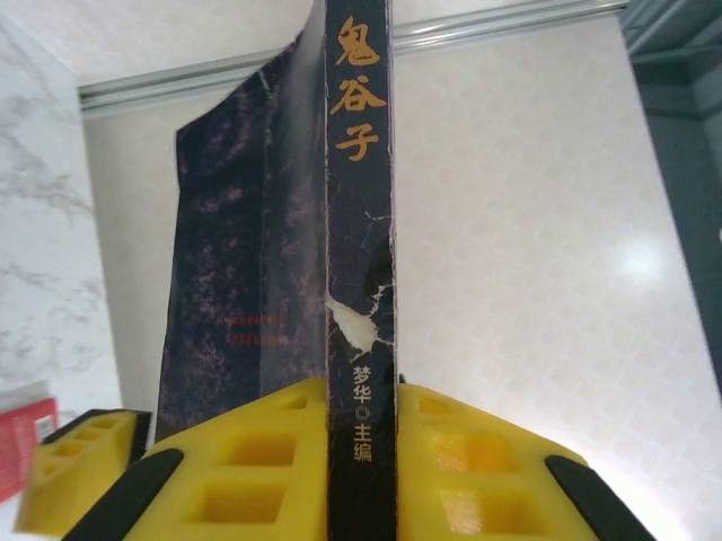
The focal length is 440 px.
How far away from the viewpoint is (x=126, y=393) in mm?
701

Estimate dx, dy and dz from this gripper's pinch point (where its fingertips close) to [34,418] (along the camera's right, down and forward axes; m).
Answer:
(-0.345, 0.130, 0.368)

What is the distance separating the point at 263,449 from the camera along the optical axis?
72 mm

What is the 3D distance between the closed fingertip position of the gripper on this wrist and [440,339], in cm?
64.1

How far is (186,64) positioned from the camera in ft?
2.388

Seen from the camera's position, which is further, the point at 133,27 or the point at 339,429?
the point at 133,27

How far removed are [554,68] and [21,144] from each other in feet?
2.672

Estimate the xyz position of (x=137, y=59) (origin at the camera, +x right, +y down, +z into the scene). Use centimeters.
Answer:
(-35.2, -33.2, 69.2)

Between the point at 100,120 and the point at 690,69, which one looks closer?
the point at 100,120

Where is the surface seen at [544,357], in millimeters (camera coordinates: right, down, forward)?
(302, 146, 718)

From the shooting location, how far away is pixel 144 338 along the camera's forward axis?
2.338 feet

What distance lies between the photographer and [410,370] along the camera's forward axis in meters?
0.712

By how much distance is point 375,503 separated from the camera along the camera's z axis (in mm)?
73

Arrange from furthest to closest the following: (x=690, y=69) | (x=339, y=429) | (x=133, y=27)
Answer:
(x=690, y=69)
(x=133, y=27)
(x=339, y=429)

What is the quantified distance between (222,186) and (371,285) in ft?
0.440

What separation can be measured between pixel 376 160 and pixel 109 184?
80.2 cm

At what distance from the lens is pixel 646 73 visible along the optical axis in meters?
2.433

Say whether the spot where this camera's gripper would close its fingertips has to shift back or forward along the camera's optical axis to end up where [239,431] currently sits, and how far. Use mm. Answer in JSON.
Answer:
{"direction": "back", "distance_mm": 25}

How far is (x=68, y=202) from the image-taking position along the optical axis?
61.7cm

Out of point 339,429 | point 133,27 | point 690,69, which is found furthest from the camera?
point 690,69

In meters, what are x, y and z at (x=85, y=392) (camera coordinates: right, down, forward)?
(-0.357, 0.162, 0.569)

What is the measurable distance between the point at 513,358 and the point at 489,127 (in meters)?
0.391

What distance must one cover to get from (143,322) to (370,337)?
0.736m

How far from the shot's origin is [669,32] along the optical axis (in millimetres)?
2504

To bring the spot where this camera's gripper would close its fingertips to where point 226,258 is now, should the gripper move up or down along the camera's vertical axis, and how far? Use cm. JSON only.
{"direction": "up", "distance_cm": 3.4}

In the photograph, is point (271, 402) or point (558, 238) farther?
point (558, 238)

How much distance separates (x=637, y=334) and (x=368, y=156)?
80.0 centimetres
